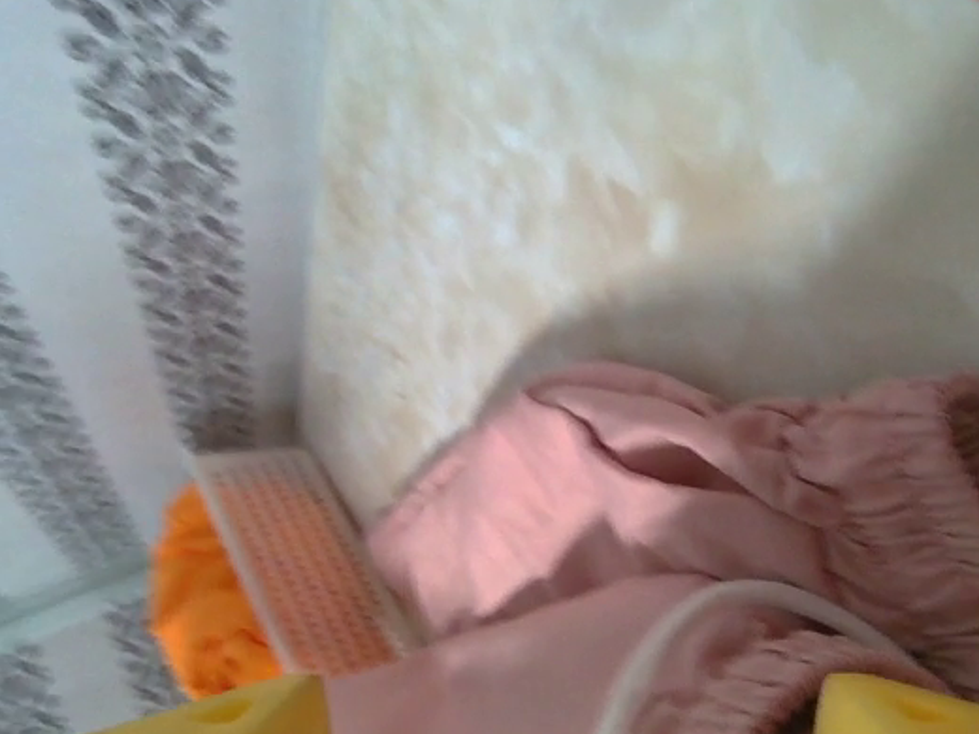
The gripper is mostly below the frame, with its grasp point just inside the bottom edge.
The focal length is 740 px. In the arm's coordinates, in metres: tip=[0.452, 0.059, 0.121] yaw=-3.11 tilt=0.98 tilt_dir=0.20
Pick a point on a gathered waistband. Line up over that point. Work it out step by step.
Gathered waistband: pixel (908, 518)
Going straight down, the gripper lands at: (963, 472)
Offset right in the image ≈ -0.005 m
Offset up in the image ≈ -0.015 m
Image right, in the arm's axes = (cos(yaw), sin(yaw)) = (cos(-3.11), sin(-3.11)) = (-1.000, -0.032)
Image up, in the arm's axes = (-sin(yaw), cos(yaw)) = (0.032, -1.000)
Move = offset right × image right + offset up × image up = -0.005 × (-1.000, -0.032) + (-0.015) × (0.032, -1.000) = (0.005, 0.015) m
New position = tip + move = (0.452, 0.059) + (0.005, 0.015) = (0.457, 0.074) m
Length of the move = √(0.005² + 0.015²) = 0.016 m
Lined up before moving (within 0.02 m)? 0.016 < 0.02, so yes
